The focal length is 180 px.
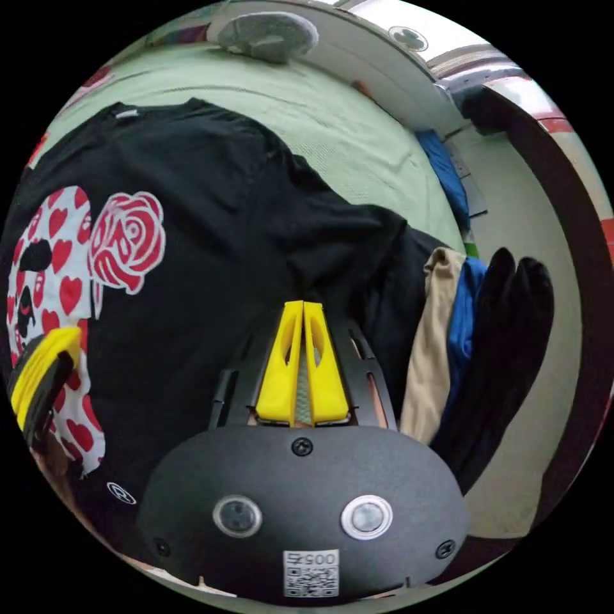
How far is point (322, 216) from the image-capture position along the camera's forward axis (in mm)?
190

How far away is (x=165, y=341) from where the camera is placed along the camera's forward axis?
0.122 m

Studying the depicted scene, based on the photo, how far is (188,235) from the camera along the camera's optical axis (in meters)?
0.136

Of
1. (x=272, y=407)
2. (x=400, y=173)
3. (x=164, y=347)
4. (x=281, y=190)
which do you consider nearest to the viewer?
(x=272, y=407)

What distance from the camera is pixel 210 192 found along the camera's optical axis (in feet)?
0.476

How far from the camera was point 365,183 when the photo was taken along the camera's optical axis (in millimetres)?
276

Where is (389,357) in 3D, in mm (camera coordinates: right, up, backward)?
(75, -45, -154)

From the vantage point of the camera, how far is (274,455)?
0.042m

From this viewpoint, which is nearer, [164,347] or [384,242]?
[164,347]

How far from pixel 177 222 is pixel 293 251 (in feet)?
0.398

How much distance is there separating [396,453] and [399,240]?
0.200 m

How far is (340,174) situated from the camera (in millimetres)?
248

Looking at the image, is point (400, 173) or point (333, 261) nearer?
point (333, 261)

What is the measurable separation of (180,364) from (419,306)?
22.1 centimetres

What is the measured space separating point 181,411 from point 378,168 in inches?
21.15

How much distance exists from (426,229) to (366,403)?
505 mm

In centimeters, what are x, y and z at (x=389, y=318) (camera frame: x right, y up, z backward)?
(8.0, -0.9, -16.5)

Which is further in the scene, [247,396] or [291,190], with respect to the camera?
[291,190]

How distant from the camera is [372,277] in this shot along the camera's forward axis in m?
0.183

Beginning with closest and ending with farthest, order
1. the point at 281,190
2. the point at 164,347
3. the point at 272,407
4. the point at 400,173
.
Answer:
the point at 272,407 → the point at 164,347 → the point at 281,190 → the point at 400,173

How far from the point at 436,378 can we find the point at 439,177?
1176 mm

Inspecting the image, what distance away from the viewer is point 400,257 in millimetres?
174

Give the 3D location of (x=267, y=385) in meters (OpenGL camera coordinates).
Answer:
(-0.017, -0.031, -0.068)
